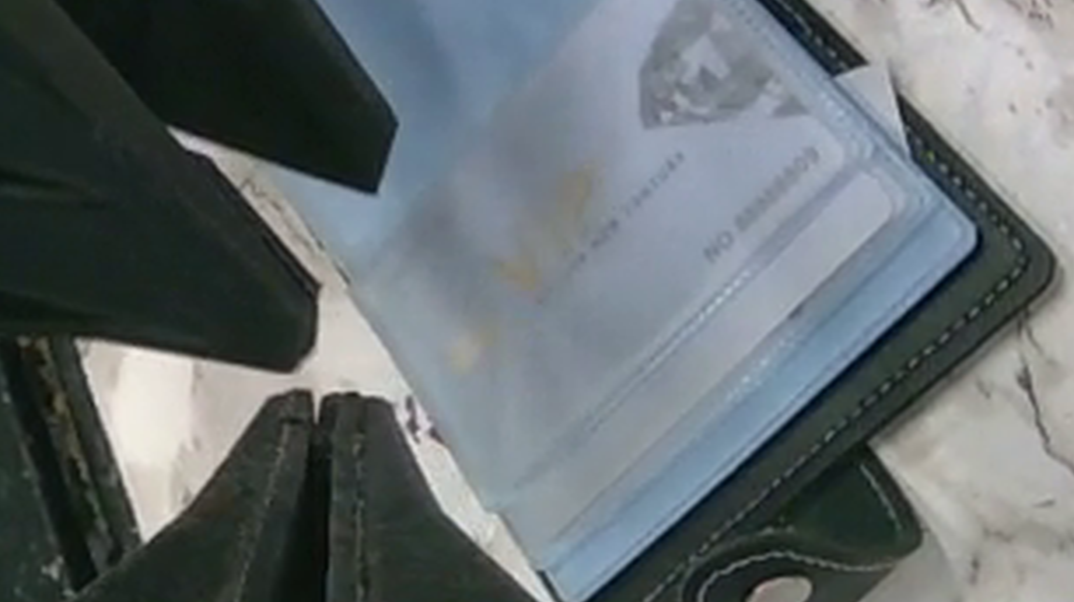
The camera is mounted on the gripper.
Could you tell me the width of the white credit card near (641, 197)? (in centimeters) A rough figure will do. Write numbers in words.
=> nine centimetres
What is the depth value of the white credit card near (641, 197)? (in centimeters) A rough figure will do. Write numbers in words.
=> twenty-four centimetres
